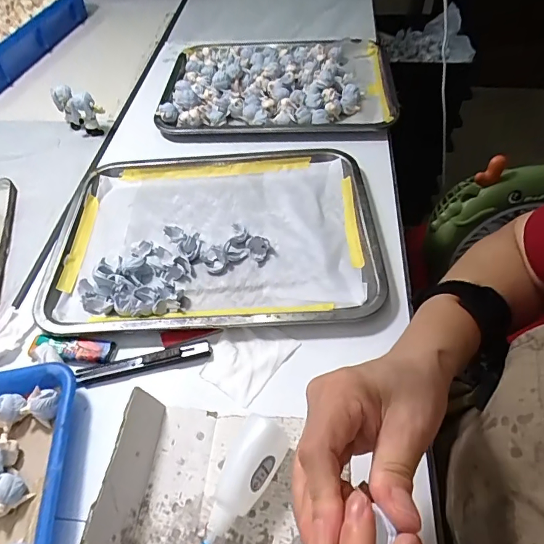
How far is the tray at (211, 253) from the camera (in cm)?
47.8
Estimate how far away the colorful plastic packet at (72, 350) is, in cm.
40.0
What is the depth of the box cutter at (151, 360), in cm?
39.0
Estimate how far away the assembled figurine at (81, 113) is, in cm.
61.6
